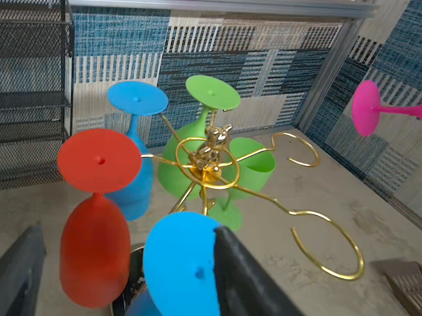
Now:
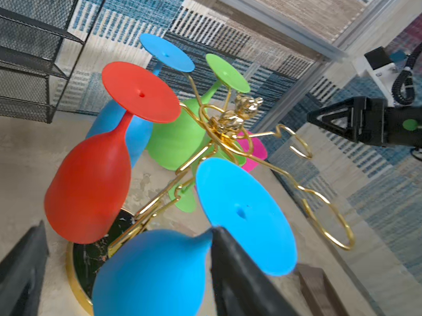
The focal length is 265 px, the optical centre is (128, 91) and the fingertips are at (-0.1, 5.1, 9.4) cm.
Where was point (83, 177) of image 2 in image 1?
[80, 247]
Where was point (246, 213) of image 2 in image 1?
[203, 271]
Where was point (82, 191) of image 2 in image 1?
[85, 261]
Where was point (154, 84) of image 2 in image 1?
[114, 144]
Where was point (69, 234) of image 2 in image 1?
[89, 302]
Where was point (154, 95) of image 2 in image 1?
[114, 157]
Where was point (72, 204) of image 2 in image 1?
[81, 275]
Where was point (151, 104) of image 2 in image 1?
[110, 168]
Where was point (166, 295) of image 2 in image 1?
out of view
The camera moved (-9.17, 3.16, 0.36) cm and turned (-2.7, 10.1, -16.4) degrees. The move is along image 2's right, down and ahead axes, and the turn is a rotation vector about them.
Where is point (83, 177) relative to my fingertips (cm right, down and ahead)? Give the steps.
In image 1: (80, 247)
Lens distortion: small
Without the rotation = (80, 247) rotated by (2.7, -10.1, 16.4) degrees = (-11, 213)
Disparity in x = -11 - 83 = -94 px
Pixels from centre = -11 - 128 = -139 px
Depth = (focal length × move right - pixels from centre × move ahead) / disparity = (265 × (-9.17) - (-139) × 0.36) / (-94) = (-2430.05 - (-50.04)) / (-94) = -2380.01 / (-94) = 25.3 cm
Right of the camera ≈ -4.3 cm
Down from the camera ≈ 7.7 cm
From the fingertips = (right, down, depth) - fingertips = (-4.3, 7.7, 25.3) - (-0.1, 5.1, 9.4) = (-4.2, 2.6, 15.9) cm
Between the fingers? no
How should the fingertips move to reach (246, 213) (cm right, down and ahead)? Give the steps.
In image 1: (203, 271)
Lens distortion: small
Without the rotation = (203, 271) rotated by (2.7, -10.1, 16.4) degrees = (105, 257)
Disparity in x = 105 - 246 = -141 px
Pixels from centre = 105 - 128 = -23 px
Depth = (focal length × move right - pixels from centre × move ahead) / disparity = (265 × (-9.17) - (-23) × 0.36) / (-141) = (-2430.05 - (-8.28)) / (-141) = -2421.77 / (-141) = 17.2 cm
Right of the camera ≈ 7.7 cm
Down from the camera ≈ 7.5 cm
From the fingertips = (right, down, depth) - fingertips = (7.7, 7.5, 17.2) - (-0.1, 5.1, 9.4) = (7.8, 2.4, 7.8) cm
Between the fingers? no
